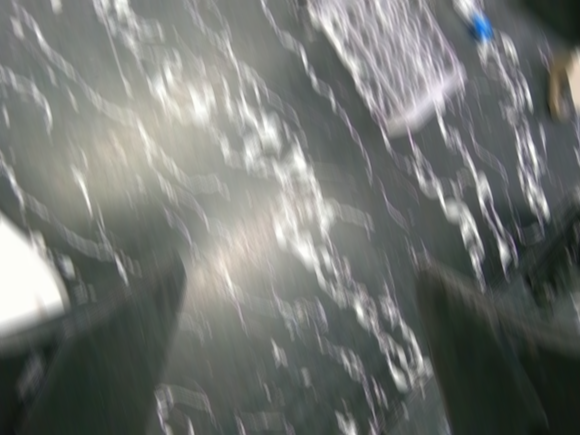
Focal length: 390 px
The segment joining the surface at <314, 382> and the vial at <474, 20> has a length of 37.0 cm.
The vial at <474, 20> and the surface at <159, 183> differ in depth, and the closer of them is the surface at <159, 183>.
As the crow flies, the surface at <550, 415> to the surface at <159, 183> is 25.1 cm.
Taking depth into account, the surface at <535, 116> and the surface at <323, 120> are 26.9 cm apart.
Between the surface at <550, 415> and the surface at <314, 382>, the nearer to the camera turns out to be the surface at <550, 415>.
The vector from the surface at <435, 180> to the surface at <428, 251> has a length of 6.8 cm.
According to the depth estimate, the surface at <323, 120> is 31.8 cm from the camera.
